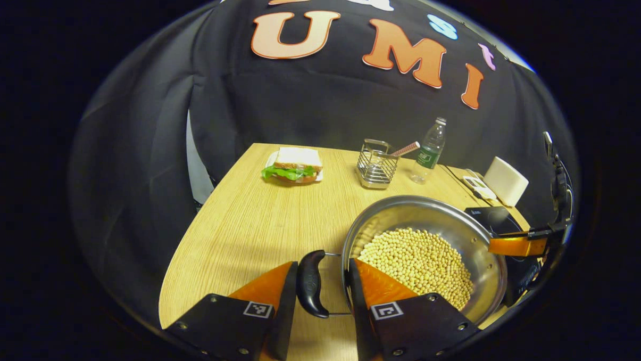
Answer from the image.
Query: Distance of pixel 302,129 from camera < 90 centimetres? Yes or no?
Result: yes
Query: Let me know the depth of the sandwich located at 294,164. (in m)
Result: About 0.356 metres from the camera.
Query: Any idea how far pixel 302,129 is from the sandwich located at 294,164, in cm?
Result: About 35.2 centimetres, straight-line.
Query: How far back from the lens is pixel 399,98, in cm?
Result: Approximately 54.5 centimetres.
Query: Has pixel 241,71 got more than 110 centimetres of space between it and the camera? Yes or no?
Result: no
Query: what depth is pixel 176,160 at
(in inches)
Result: It's 16.5 inches away.
